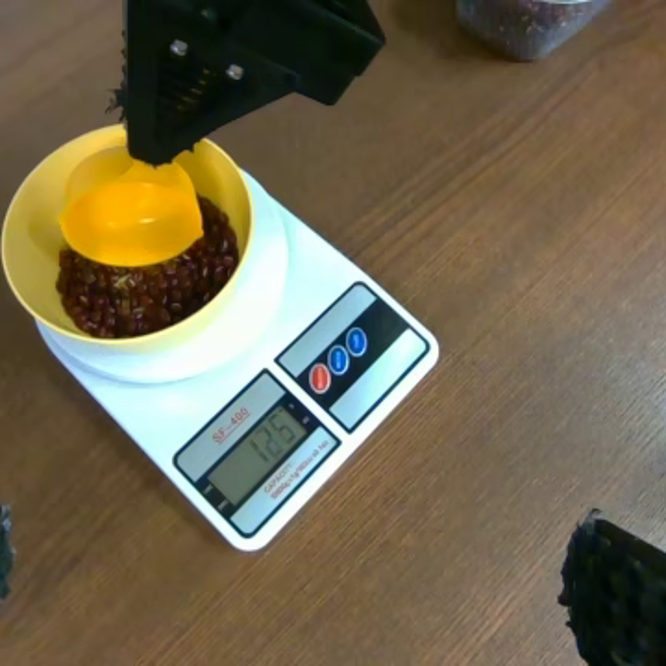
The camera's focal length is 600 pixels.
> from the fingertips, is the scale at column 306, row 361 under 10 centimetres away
No.
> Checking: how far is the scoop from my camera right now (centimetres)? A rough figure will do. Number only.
29
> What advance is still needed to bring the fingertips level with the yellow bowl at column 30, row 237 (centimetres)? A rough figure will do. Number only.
21
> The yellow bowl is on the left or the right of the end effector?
left
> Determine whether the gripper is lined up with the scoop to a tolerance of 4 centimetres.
No.
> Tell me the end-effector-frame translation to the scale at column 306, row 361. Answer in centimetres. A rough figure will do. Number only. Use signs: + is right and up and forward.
[1, -8, 21]
